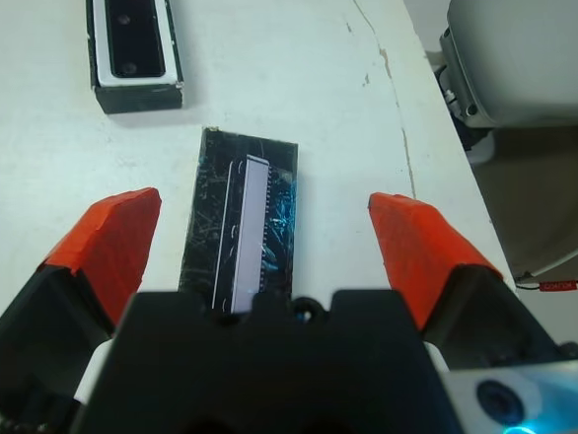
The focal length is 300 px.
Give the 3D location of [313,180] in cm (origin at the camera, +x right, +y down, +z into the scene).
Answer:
(1.6, -2.4, 19.7)

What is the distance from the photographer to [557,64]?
8.20 inches

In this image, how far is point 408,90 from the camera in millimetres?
243

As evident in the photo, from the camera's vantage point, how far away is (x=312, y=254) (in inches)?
7.12

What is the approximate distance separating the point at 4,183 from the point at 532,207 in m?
0.507

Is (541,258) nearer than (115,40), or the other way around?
(115,40)

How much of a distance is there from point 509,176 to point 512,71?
0.181 m

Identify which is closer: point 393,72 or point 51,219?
point 51,219

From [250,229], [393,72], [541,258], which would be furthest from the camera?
[541,258]

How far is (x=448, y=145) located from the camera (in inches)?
9.24

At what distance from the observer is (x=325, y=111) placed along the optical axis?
21.8 cm

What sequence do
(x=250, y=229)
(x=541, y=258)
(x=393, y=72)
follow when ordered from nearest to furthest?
(x=250, y=229)
(x=393, y=72)
(x=541, y=258)

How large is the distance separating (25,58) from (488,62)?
334 mm

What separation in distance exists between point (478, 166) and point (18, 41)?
438mm

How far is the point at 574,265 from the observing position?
1.271 ft

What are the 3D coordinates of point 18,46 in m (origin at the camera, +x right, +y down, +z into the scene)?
(-0.177, -0.112, 0.180)

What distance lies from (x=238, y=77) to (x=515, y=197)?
355 mm

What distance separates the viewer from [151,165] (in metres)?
0.175

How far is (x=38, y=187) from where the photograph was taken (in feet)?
0.511

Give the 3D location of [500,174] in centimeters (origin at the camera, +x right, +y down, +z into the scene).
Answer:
(24.9, -5.0, 37.1)

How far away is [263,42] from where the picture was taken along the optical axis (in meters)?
0.226

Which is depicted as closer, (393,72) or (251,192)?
(251,192)

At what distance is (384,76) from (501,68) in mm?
87
